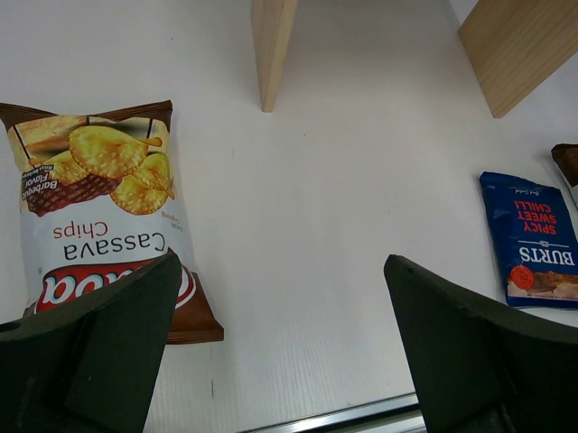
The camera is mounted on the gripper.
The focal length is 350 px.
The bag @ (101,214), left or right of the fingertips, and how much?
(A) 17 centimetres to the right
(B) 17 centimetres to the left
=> B
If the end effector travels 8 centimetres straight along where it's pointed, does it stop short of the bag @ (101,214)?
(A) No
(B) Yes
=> B
